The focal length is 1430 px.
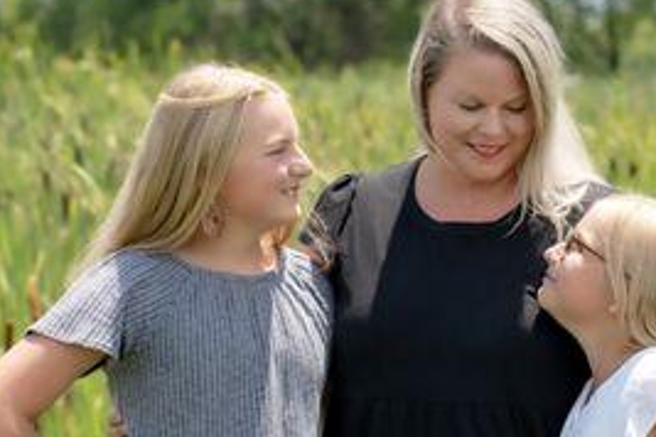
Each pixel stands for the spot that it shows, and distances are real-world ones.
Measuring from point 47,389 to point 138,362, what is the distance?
0.19m

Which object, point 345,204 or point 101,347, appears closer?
point 101,347

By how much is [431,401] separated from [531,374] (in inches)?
8.0

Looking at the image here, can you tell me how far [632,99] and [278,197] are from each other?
38.1 ft

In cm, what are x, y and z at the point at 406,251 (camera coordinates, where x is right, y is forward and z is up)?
(16, 296, -7)

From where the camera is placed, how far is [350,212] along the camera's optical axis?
3.08 metres

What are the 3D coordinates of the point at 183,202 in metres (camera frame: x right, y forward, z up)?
(-0.27, 2.67, 0.03)

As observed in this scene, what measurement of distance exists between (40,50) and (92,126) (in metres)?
2.62

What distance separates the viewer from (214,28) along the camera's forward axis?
41590mm

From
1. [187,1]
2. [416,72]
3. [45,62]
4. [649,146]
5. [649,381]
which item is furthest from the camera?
[187,1]

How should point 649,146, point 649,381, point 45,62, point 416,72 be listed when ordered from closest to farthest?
point 649,381 → point 416,72 → point 649,146 → point 45,62

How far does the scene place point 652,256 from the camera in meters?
2.65

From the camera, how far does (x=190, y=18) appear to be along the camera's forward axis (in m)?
40.7

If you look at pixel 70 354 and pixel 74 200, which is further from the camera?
pixel 74 200

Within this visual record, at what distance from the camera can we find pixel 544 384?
2849mm

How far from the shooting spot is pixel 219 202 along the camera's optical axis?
8.97 feet

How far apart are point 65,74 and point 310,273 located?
22.1 ft

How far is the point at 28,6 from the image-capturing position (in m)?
44.8

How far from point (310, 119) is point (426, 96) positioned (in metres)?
5.09

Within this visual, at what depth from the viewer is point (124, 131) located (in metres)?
7.26

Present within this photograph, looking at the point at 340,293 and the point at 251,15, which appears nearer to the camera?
the point at 340,293

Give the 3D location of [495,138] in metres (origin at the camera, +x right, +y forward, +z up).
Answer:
(0.33, 2.86, 0.16)

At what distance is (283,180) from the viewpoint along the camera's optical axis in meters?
2.68
